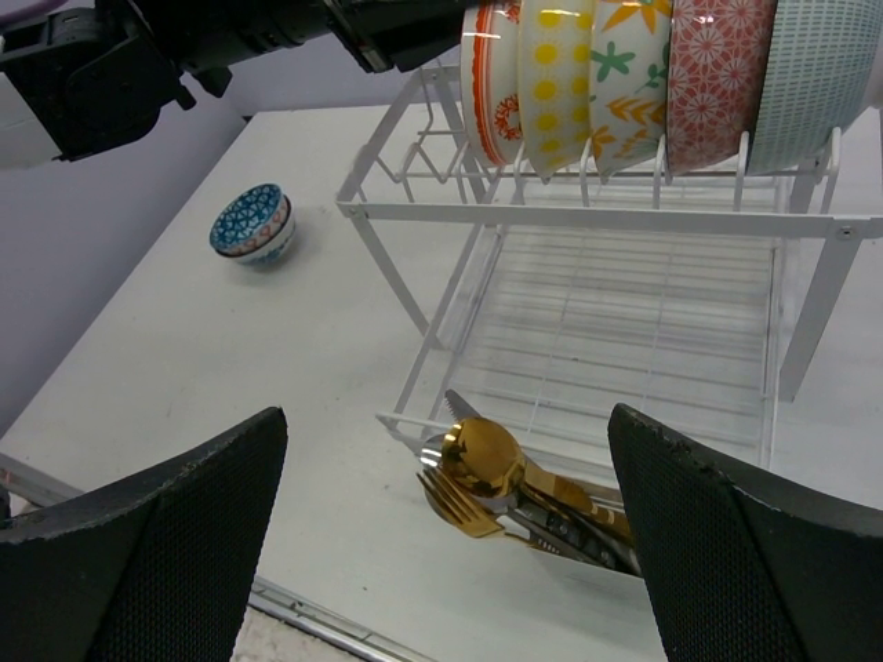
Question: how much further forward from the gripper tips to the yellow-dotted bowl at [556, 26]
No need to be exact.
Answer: Around 0.19 m forward.

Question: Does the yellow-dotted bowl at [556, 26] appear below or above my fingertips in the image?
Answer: In the image, the yellow-dotted bowl at [556, 26] is above the fingertips.

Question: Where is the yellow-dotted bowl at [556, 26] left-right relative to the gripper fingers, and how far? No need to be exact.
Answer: Something like 0.05 m to the right.

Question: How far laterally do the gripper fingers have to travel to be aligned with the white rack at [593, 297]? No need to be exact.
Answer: My estimate is 0.14 m to the right.

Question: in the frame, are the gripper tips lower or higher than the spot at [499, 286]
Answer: In the frame, the gripper tips appear lower than the spot at [499, 286].

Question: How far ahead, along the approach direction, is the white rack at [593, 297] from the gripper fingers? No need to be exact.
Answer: 0.31 m.

